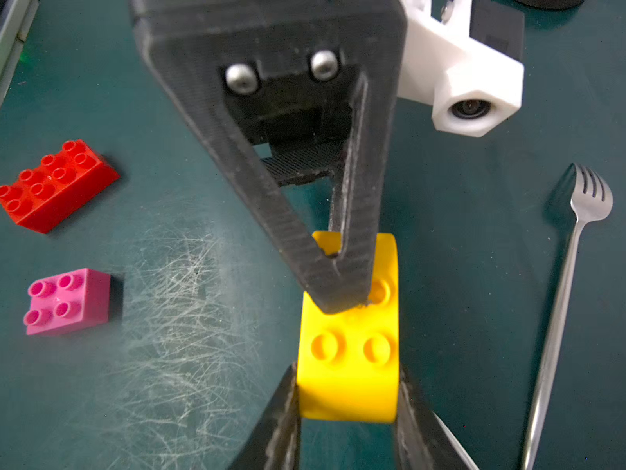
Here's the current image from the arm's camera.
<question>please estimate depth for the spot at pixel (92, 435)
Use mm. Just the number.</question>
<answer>171</answer>
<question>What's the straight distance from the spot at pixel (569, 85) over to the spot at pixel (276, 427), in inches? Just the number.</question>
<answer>14.3</answer>
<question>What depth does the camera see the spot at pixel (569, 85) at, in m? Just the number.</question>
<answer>0.235</answer>
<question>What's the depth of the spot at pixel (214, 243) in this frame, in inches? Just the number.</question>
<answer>8.1</answer>
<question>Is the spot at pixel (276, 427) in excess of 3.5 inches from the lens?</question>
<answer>No</answer>
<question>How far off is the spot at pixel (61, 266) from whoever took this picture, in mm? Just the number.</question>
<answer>211</answer>
